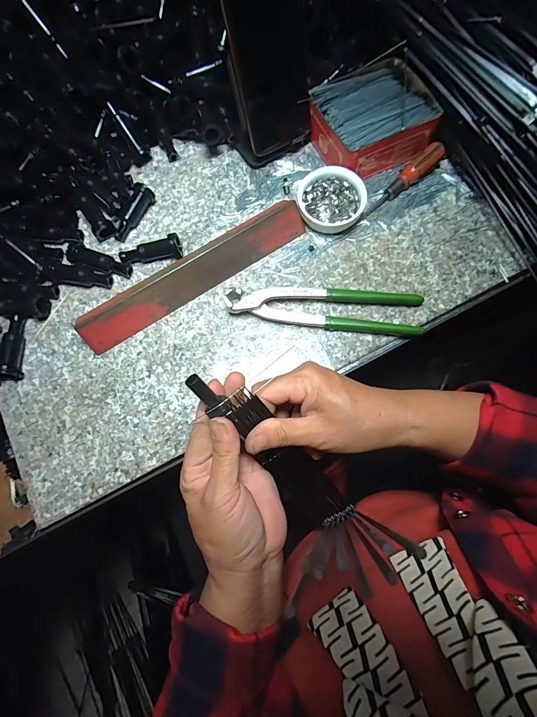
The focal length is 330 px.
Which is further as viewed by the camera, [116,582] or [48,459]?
[116,582]

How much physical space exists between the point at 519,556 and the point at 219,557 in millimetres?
189

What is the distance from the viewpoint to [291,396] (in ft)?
0.806

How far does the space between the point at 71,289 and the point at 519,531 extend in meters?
0.454

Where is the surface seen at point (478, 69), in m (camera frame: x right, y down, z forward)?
(0.206, -0.282, 0.328)

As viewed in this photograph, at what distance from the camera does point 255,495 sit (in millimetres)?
253

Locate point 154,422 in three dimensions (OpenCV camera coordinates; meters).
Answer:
(-0.112, 0.063, 0.326)

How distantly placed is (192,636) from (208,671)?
23mm

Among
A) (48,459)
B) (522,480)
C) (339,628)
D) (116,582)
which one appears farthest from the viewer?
(116,582)

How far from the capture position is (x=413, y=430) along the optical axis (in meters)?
0.247

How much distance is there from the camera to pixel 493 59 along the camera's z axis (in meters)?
0.326

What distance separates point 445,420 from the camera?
0.825ft

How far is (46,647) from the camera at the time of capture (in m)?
0.978

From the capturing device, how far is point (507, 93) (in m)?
0.321

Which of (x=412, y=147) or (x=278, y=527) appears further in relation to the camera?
(x=412, y=147)

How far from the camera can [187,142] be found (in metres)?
0.421

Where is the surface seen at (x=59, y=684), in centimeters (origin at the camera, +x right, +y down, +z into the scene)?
(-61.4, 95.6, 97.2)

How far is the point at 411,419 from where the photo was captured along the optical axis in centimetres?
24.8

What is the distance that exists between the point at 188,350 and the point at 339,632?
0.860 feet

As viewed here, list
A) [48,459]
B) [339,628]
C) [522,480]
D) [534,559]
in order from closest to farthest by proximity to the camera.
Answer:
[534,559] < [339,628] < [522,480] < [48,459]

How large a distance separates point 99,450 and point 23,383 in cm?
11.0

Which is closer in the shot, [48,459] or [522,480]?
[522,480]

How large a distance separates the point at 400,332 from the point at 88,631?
124.7 centimetres
